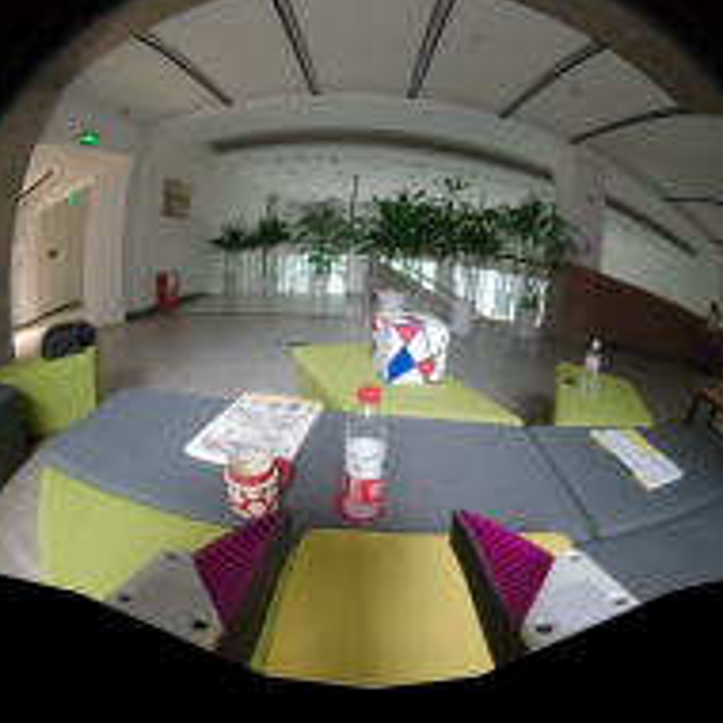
In terms of depth, which comes first from the camera: the point at (x=492, y=382) or the point at (x=173, y=275)? Answer: point at (x=492, y=382)
In terms of depth, which comes first from the camera: the point at (x=184, y=336) or the point at (x=595, y=390)? Answer: point at (x=595, y=390)
In terms of depth, which comes first from the camera: the point at (x=291, y=260) or the point at (x=504, y=458)? Answer: point at (x=504, y=458)
In this picture, how far from the camera is the point at (x=230, y=340) (meters)? A rough figure will do. Answer: 3.1
